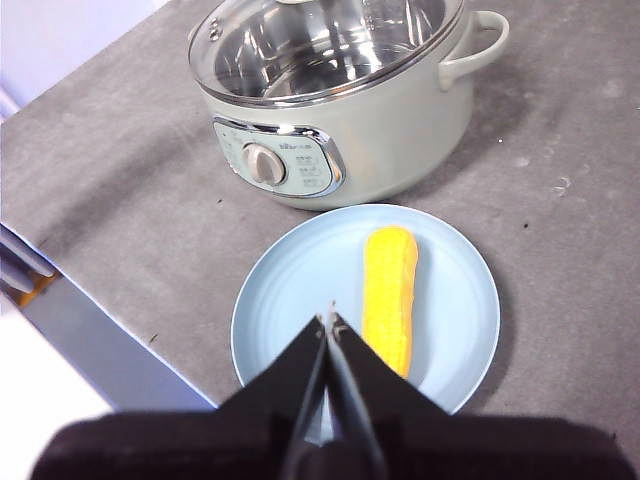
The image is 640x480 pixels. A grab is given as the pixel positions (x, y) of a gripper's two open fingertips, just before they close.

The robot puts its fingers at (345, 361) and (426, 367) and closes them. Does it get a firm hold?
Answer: No

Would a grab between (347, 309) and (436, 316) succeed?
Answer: Yes

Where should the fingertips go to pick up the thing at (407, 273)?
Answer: [[354, 299], [429, 300]]

